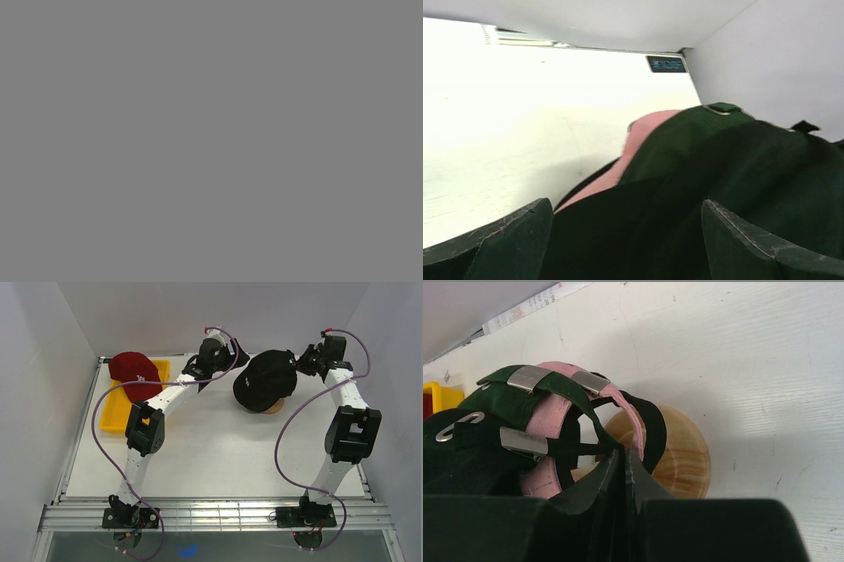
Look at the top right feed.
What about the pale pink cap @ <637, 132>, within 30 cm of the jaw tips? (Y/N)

Y.

